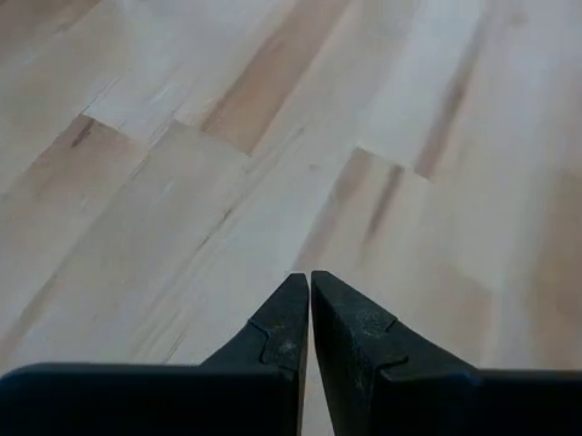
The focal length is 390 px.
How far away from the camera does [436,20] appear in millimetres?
261

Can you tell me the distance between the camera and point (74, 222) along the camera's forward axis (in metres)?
0.168

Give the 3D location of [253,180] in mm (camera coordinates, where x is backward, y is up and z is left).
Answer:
(-190, 18, 19)

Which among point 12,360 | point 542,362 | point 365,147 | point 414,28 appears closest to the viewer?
point 12,360

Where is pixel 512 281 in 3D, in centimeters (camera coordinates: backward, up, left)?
(-18.8, -2.9, -10.2)

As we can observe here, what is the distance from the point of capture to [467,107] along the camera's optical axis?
0.231 meters

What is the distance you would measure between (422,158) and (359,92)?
5.1cm

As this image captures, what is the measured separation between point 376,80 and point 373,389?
0.671 feet

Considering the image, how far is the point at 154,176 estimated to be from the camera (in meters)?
0.184

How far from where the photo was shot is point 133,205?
176 millimetres

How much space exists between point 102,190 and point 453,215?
169mm

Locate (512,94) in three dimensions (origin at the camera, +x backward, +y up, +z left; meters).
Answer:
(-0.241, 0.074, -0.131)

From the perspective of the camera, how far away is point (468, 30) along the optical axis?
10.27 inches

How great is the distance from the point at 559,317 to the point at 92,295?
0.205 meters

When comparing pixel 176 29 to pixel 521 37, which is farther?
pixel 521 37

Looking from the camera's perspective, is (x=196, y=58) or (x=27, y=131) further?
(x=196, y=58)

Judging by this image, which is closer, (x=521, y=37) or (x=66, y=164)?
(x=66, y=164)

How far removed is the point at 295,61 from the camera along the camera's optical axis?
228mm

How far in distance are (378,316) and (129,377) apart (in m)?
0.053

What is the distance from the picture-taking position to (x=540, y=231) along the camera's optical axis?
20.2 centimetres

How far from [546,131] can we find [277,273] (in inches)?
7.02

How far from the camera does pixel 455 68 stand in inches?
9.60

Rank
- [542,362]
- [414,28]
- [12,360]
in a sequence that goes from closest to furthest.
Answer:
[12,360] < [542,362] < [414,28]
